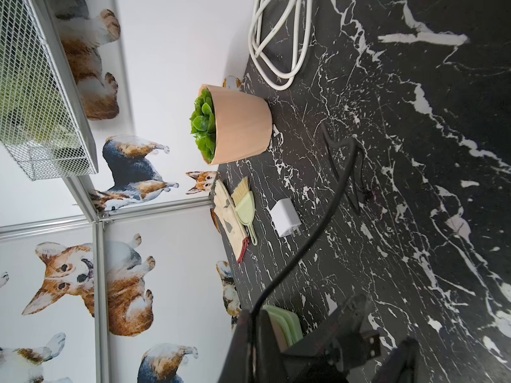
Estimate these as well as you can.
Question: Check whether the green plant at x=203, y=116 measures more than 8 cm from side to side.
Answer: No

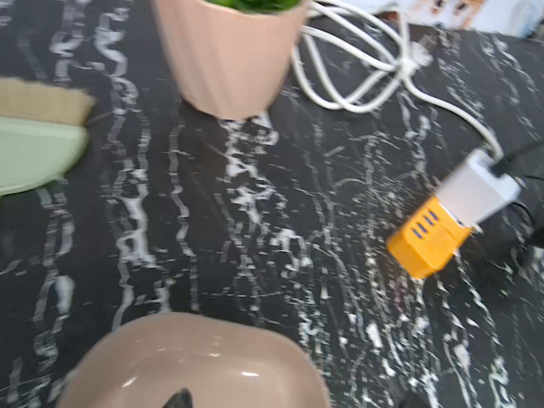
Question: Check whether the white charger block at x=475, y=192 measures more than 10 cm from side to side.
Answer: No

